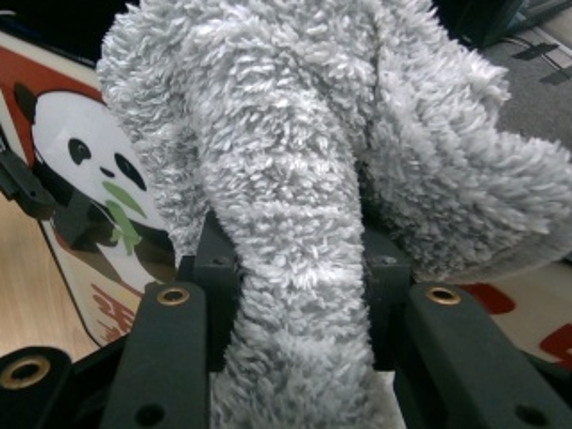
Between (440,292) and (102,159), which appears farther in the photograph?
(102,159)

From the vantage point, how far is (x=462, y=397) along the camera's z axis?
0.053m

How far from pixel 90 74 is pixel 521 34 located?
182.0cm

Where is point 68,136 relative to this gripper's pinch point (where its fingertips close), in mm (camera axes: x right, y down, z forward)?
(-96, -41, 52)

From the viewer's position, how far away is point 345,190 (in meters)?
0.081

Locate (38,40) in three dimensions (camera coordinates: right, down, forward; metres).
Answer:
(-0.095, -0.067, 0.141)

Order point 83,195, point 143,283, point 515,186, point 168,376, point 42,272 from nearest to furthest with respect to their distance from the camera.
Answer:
point 168,376 < point 515,186 < point 83,195 < point 143,283 < point 42,272

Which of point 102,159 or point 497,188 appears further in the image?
point 102,159

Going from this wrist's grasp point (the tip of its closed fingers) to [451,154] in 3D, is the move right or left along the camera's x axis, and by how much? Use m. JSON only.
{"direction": "right", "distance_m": 0.032}

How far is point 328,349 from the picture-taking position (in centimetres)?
7.4

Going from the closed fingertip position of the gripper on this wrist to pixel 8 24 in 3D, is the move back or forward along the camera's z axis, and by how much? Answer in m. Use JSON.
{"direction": "forward", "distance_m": 0.033}

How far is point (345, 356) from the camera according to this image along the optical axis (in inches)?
2.92

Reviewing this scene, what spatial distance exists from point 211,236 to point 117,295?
0.665ft

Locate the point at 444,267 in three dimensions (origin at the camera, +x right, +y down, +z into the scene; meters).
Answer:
(0.035, 0.012, 0.089)

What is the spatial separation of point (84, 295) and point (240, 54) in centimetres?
27.2

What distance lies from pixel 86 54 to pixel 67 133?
0.045 m

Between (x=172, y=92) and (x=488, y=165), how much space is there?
6.7 centimetres

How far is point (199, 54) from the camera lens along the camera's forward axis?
3.06 inches

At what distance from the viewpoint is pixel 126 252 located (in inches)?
8.20

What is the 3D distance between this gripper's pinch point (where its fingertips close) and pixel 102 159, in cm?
10.0

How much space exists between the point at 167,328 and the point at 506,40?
1.831 meters

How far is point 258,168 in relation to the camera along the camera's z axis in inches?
3.04

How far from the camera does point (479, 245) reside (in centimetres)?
8.2

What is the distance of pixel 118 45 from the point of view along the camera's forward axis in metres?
0.084

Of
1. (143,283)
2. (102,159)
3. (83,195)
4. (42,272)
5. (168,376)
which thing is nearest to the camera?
(168,376)

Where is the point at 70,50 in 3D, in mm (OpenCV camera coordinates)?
(-79, -60, 136)

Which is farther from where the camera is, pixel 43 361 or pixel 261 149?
pixel 261 149
